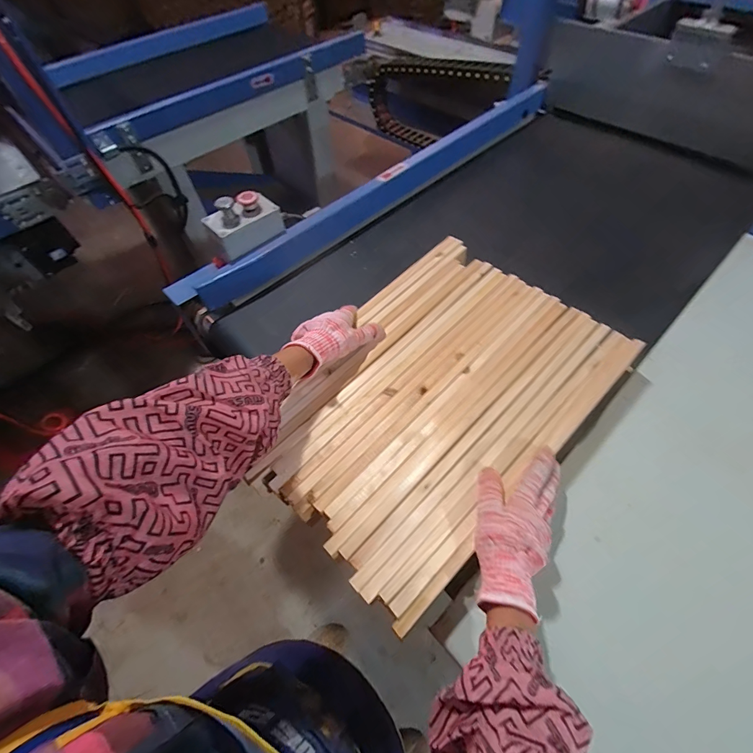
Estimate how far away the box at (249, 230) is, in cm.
65.2
